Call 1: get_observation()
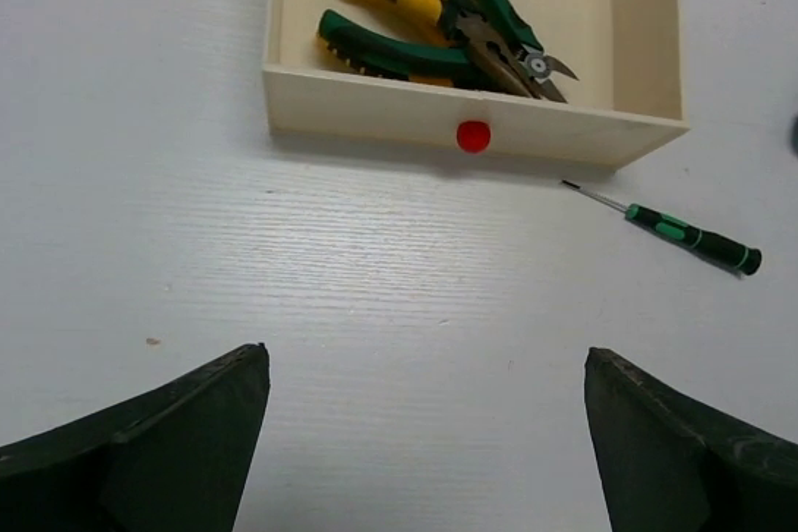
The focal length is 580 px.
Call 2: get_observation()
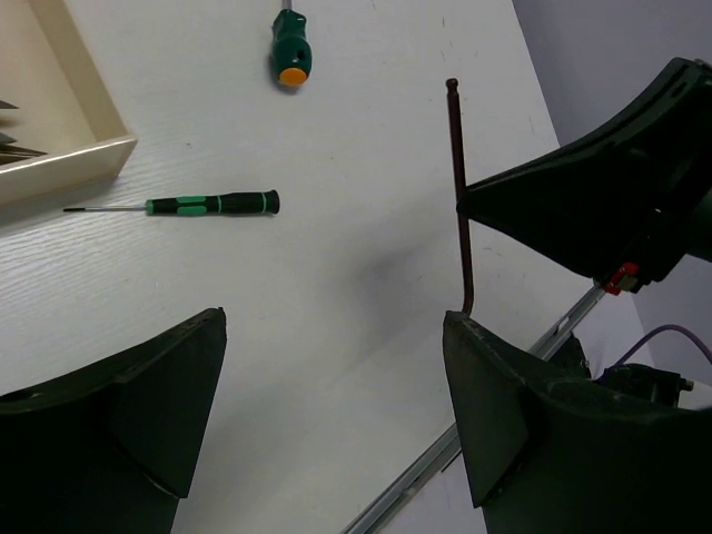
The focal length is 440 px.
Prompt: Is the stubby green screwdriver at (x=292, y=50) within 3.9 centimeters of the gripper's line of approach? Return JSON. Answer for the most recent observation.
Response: {"answer": false}

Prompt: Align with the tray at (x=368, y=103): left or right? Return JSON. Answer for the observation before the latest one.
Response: {"answer": "left"}

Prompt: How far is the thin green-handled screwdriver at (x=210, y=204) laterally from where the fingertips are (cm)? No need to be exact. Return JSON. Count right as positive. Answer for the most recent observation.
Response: {"right_cm": -10}

